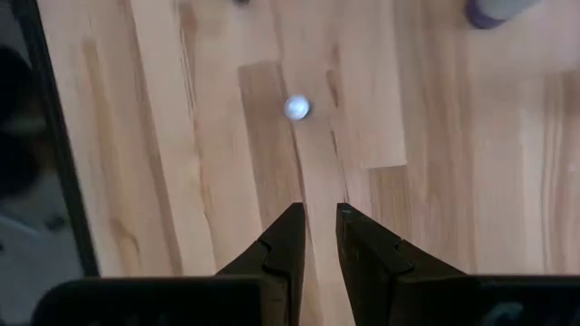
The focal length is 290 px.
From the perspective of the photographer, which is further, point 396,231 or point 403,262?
point 396,231

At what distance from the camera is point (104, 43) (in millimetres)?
266

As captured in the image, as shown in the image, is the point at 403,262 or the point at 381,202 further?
the point at 381,202

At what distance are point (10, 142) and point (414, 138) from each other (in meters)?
0.388

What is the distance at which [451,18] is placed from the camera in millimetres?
222

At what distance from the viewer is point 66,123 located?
0.282 meters

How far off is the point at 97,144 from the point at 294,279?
28.7 centimetres

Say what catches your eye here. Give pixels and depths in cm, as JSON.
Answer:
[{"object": "white-capped bottle", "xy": [296, 108], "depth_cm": 21.0}]

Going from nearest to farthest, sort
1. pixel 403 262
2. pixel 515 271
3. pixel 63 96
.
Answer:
pixel 403 262 < pixel 515 271 < pixel 63 96

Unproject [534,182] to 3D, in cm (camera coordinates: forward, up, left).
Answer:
(22.9, -1.5, -18.9)

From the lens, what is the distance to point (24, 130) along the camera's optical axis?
290mm

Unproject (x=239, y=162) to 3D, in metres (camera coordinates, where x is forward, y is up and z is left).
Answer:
(0.263, 0.001, 0.049)

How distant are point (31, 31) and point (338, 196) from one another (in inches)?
12.73

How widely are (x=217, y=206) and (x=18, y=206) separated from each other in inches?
8.74

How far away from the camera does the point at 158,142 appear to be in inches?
10.68

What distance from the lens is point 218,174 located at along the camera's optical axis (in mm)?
267

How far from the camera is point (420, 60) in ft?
0.753

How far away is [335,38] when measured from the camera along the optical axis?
237 millimetres
